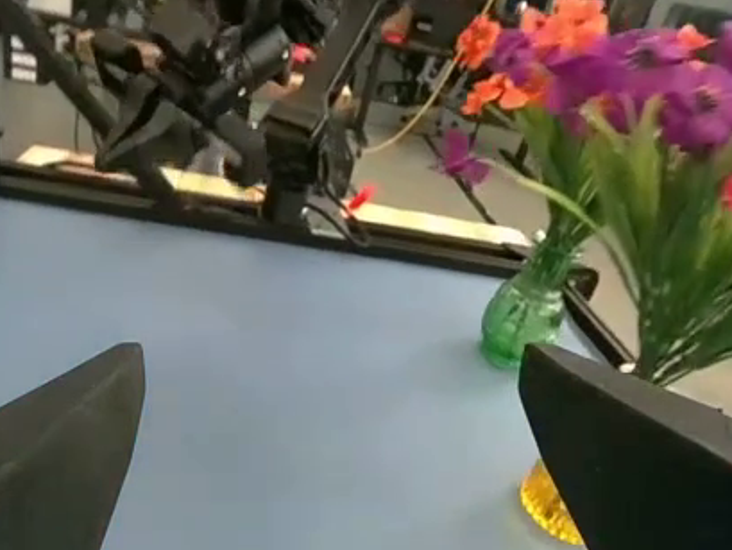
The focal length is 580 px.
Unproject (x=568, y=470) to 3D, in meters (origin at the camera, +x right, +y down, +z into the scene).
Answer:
(0.032, 0.031, 0.098)

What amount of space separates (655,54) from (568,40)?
0.18 m

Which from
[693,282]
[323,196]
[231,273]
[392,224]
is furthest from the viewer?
[392,224]

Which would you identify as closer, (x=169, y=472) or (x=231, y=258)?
(x=169, y=472)

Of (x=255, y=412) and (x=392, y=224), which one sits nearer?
(x=255, y=412)

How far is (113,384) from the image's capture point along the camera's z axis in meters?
0.09

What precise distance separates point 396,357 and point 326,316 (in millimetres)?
85

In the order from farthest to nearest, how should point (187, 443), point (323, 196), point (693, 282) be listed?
point (323, 196) > point (187, 443) > point (693, 282)

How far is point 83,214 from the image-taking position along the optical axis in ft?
2.14

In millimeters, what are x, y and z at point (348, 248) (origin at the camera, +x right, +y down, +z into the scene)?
(-25, -34, 743)

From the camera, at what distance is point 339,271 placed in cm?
69.6

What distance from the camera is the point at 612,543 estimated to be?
0.09 metres

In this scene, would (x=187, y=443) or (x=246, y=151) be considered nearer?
(x=187, y=443)

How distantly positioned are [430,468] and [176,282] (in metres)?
0.31

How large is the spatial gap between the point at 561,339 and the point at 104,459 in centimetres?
66.0

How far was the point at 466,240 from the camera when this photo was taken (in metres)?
0.84

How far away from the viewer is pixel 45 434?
0.07 meters

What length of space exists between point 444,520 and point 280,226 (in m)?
0.42

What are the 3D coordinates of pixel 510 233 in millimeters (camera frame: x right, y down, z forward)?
(222, -65, 943)

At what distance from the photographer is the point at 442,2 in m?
3.76

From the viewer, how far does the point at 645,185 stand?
13.15 inches

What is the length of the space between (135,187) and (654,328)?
58.0 centimetres

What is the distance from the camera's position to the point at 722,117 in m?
0.28
